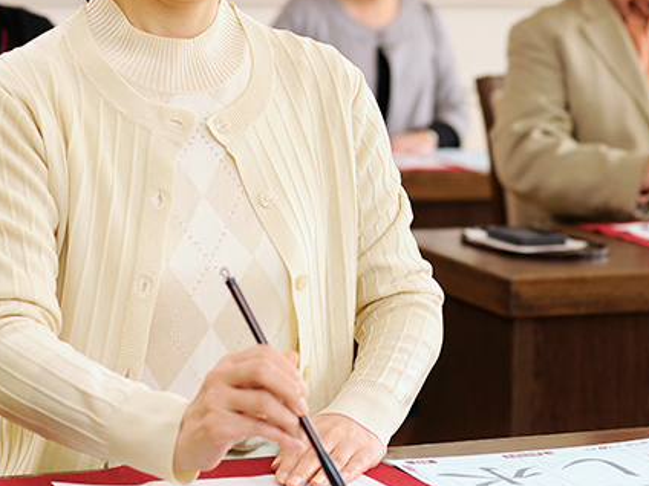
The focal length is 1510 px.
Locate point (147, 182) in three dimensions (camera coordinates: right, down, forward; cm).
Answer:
(-16, -6, 138)

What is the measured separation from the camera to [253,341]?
142 centimetres

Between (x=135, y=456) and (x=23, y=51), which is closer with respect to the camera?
(x=135, y=456)

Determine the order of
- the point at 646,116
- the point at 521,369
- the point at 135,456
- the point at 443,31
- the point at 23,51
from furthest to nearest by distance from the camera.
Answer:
the point at 443,31 → the point at 646,116 → the point at 521,369 → the point at 23,51 → the point at 135,456

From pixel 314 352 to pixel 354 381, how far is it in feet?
0.26

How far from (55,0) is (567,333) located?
10.6 ft

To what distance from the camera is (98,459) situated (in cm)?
135

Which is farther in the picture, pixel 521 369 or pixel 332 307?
pixel 521 369

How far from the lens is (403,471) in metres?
1.24

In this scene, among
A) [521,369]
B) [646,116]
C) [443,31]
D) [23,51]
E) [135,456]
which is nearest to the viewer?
[135,456]

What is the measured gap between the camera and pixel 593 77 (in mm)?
2967

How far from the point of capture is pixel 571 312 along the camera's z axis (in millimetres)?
2246

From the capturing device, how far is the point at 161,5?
1.40m

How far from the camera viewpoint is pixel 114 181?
1372mm

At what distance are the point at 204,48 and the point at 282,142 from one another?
0.12 m

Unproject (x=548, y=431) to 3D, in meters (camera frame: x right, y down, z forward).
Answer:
(0.34, 0.28, 2.30)

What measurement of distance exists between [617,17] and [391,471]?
1.92 m

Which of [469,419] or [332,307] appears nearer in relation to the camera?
[332,307]

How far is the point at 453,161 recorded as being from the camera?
12.5 ft

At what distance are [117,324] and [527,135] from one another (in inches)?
67.2

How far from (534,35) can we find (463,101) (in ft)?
5.61

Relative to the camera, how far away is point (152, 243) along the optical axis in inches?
54.0

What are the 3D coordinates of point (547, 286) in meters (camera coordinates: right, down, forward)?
(0.33, 0.06, 2.22)
